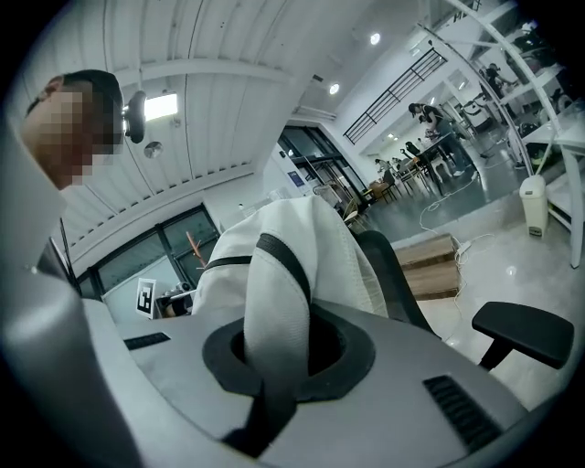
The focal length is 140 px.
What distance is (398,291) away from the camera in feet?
1.22

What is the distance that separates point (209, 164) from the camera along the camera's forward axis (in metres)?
2.16

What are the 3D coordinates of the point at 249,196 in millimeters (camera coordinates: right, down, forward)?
(-865, -669, 2716)

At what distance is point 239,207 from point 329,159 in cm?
464.3

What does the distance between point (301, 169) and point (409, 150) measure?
331.8 centimetres

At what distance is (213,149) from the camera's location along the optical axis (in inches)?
74.85

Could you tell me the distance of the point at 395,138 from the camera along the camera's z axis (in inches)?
183.65

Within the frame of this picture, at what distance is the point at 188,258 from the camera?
210.0 cm

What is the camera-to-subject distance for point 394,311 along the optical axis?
370 mm

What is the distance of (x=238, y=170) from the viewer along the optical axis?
2.70 m

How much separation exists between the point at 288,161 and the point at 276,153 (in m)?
0.40

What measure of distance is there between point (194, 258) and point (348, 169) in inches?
250.87

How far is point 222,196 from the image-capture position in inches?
96.91

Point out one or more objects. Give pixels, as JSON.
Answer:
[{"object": "wooden pallet", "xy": [439, 266]}]

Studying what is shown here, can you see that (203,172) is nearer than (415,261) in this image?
No

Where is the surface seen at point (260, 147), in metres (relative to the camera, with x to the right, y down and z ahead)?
(-0.610, -1.579, 2.431)

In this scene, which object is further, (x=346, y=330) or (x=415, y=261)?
(x=415, y=261)

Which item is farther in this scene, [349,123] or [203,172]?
[349,123]
